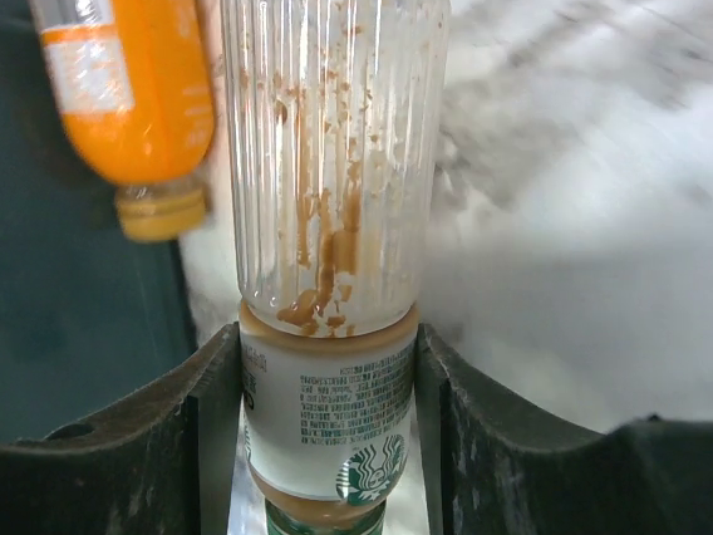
* **sensor-to-point column 44, row 10 distance (m):** 0.191
* **camera depth of point column 123, row 441 (m):** 0.067
* **camera depth of point column 332, row 141 (m):** 0.096
* **range to point column 589, row 16 (m):** 0.116
* **front-most of point column 413, row 379, point column 127, row 35:** point column 413, row 379
* **distance camera to point column 343, row 224 (m):** 0.103
